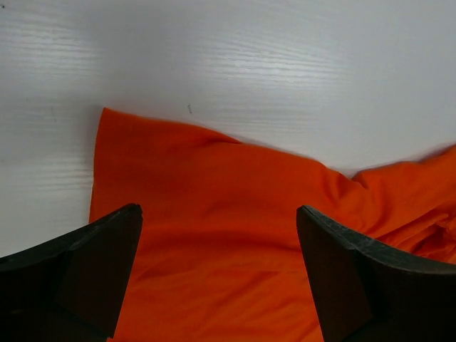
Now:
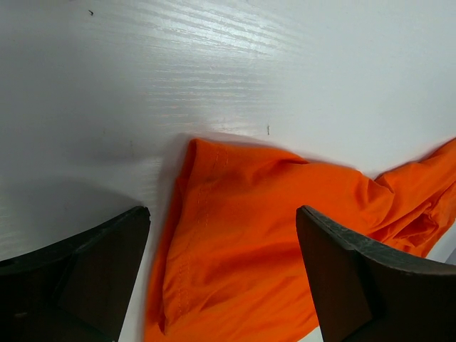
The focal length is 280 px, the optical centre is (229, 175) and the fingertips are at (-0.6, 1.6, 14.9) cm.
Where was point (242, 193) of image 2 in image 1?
[167, 168]
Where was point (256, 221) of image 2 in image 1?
[191, 200]
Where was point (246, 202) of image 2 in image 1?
[173, 178]
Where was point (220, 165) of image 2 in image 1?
[134, 137]
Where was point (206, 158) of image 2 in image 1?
[116, 128]
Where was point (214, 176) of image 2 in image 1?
[129, 148]
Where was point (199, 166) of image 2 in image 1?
[109, 136]
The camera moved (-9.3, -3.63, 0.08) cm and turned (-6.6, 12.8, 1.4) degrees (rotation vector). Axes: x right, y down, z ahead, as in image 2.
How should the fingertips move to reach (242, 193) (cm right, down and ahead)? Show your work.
Same point in image 1: (167, 168)
Lens distortion: small
Without the rotation = (167, 168) rotated by (6.6, -12.8, -1.4) degrees = (95, 136)
Parallax in x = 95 − 242 = -147 px
Pixels from centre = 95 − 229 = -134 px
Depth = (focal length × move right − pixels from centre × move ahead) / parallax = (280 × (-9.3) − (-134) × 0.08) / (-147) = (-2604 − (-10.72)) / (-147) = -2593.28 / (-147) = 17.6 cm
Right of the camera = (x − centre x) × depth / focal length = (242 − 229) × 17.6 / 280 = 0.8 cm
Down from the camera = (y − centre y) × depth / focal length = (193 − 175) × 17.6 / 280 = 1.1 cm
Offset = (right, down, depth) − fingertips = (0.8, 1.1, 17.6) − (-0.6, 1.6, 14.9) = (1.4, -0.5, 2.7) cm
Would closing now pinch that exact spot? no
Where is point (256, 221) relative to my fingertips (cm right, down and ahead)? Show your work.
Same point in image 1: (191, 200)
Lens distortion: small
Without the rotation = (191, 200) rotated by (6.6, -12.8, -1.4) degrees = (125, 170)
Parallax in x = 125 − 256 = -131 px
Pixels from centre = 125 − 229 = -104 px
Depth = (focal length × move right − pixels from centre × move ahead) / parallax = (280 × (-9.3) − (-104) × 0.08) / (-131) = (-2604 − (-8.32)) / (-131) = -2595.68 / (-131) = 19.8 cm
Right of the camera = (x − centre x) × depth / focal length = (256 − 229) × 19.8 / 280 = 1.9 cm
Down from the camera = (y − centre y) × depth / focal length = (221 − 175) × 19.8 / 280 = 3.3 cm
Offset = (right, down, depth) − fingertips = (1.9, 3.3, 19.8) − (-0.6, 1.6, 14.9) = (2.5, 1.7, 4.9) cm
Would closing now pinch that exact spot? no
